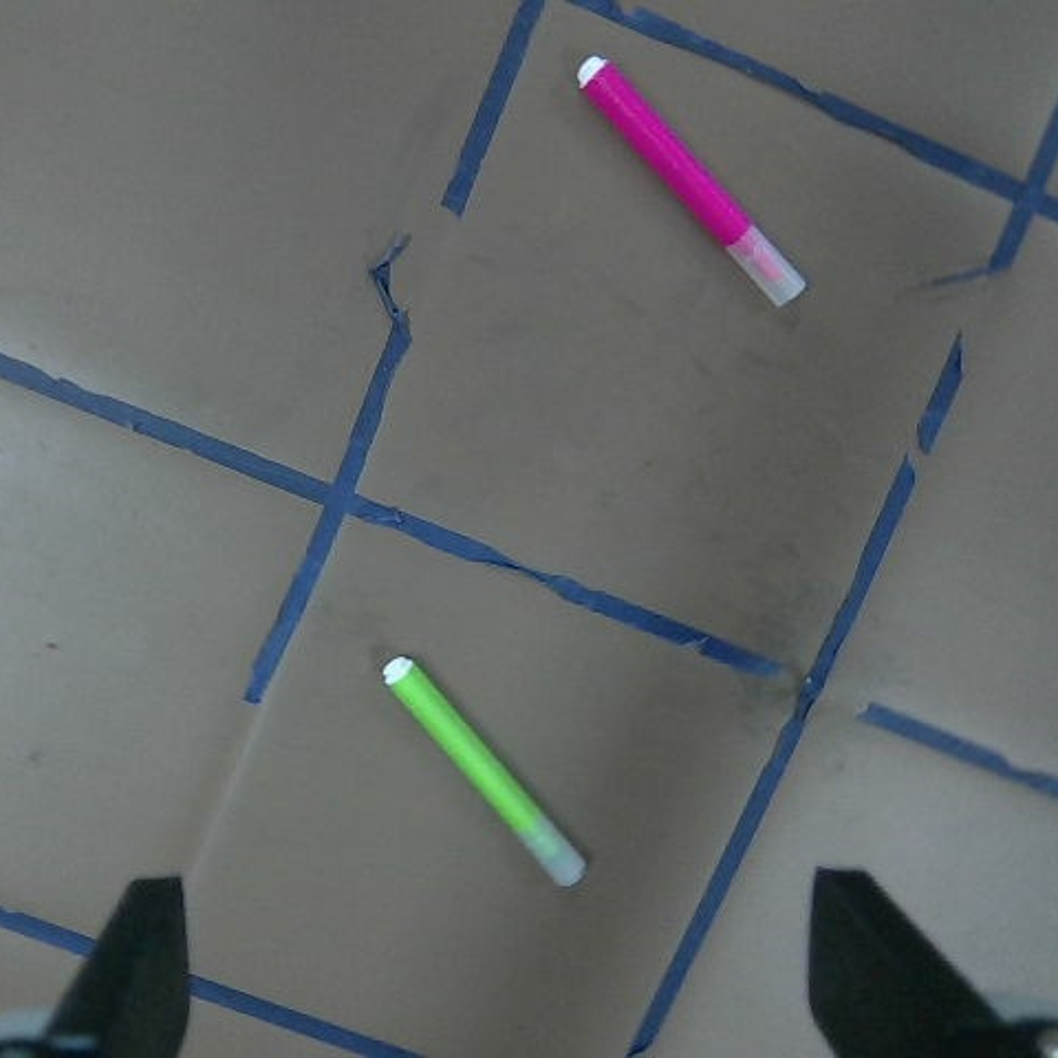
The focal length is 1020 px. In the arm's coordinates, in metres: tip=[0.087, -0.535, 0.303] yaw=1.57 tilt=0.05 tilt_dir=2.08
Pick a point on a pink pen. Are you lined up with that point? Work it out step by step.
Pink pen: at (605, 87)
Spot straight below the gripper: (416, 611)
Gap right in the image ≈ 0.082 m
Gap up in the image ≈ 0.225 m
Image right, in the arm's axes = (cos(yaw), sin(yaw)) = (cos(1.57), sin(1.57)) = (0.001, 1.000)
Image up, in the arm's axes = (-sin(yaw), cos(yaw)) = (-1.000, 0.001)
Move = gap right · image right + gap up · image up = 0.082 · (0.001, 1.000) + 0.225 · (-1.000, 0.001) = (-0.225, 0.082) m
New position = tip + move = (0.087, -0.535) + (-0.225, 0.082) = (-0.138, -0.453) m
Length of the move = √((-0.225)² + 0.082²) = 0.239 m
Lined up (within 0.02 m)? 0.239 ≥ 0.02, so no
